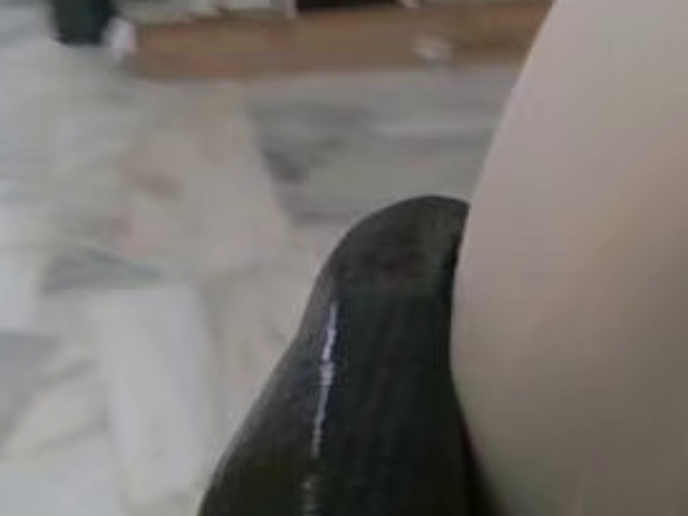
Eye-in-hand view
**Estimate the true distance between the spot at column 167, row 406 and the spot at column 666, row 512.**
109.1 centimeters.

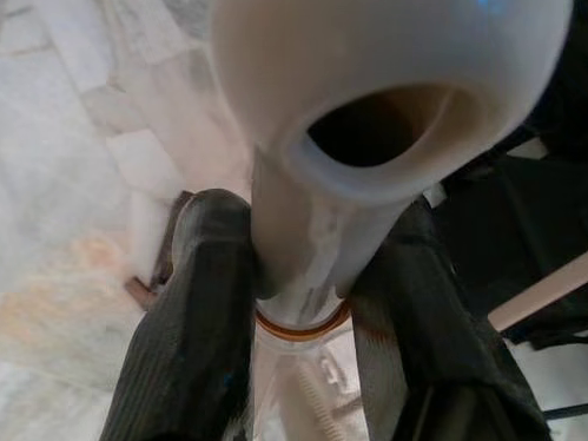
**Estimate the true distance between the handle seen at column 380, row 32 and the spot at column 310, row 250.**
3.2 centimeters.

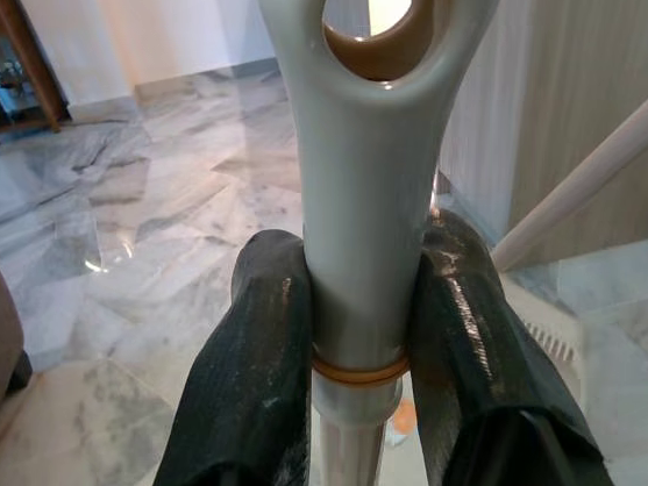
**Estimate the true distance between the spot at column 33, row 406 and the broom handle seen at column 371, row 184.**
116.6 centimeters.

